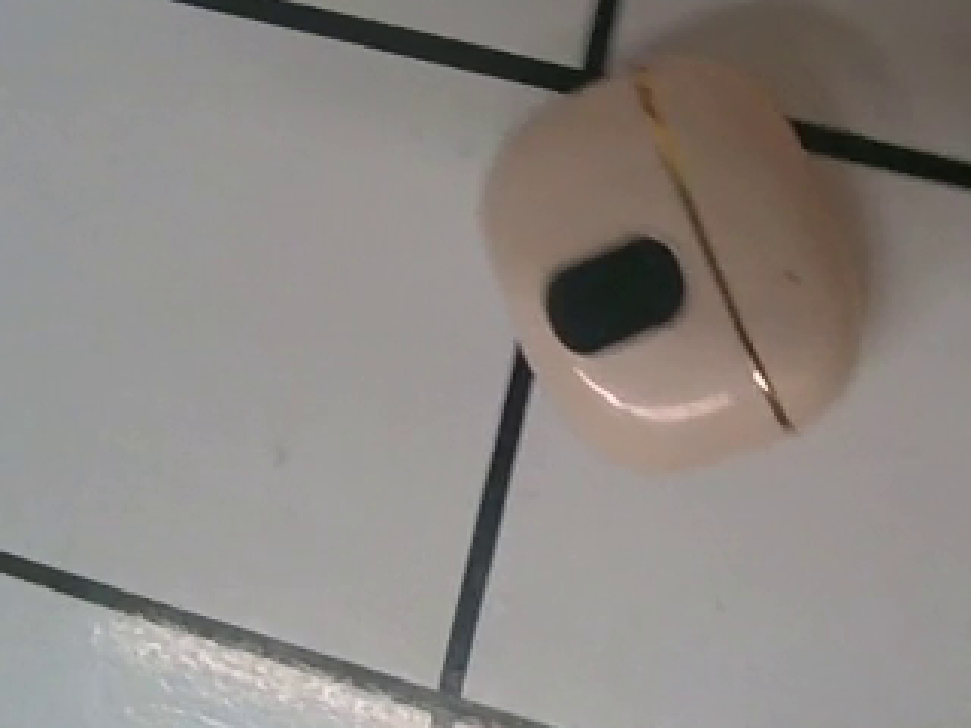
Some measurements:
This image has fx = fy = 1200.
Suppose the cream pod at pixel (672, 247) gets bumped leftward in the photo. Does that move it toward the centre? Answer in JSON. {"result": "yes"}
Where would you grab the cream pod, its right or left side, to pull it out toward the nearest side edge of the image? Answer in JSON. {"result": "right"}
